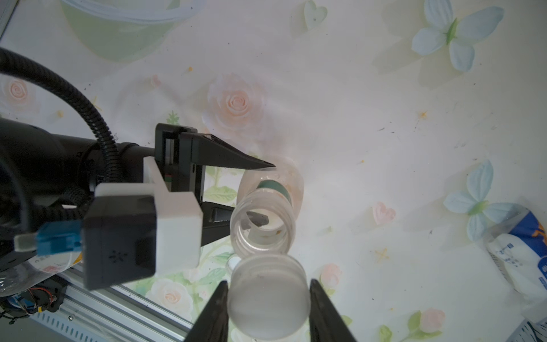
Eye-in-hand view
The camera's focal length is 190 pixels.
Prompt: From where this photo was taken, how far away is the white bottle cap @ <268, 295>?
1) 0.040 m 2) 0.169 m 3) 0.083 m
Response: 3

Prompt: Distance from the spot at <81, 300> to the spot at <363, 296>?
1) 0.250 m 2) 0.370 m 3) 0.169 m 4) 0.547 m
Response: 4

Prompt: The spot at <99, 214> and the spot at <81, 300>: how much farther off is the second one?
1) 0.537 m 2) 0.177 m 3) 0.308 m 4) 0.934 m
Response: 3

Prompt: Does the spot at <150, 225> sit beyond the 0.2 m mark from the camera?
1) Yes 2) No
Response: 2

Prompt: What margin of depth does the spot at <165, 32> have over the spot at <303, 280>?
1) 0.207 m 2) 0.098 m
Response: 1

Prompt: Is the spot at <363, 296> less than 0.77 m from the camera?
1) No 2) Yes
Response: 2

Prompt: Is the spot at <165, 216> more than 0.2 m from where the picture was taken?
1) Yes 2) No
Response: 2

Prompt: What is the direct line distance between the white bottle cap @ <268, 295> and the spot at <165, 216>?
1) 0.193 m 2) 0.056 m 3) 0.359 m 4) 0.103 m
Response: 2

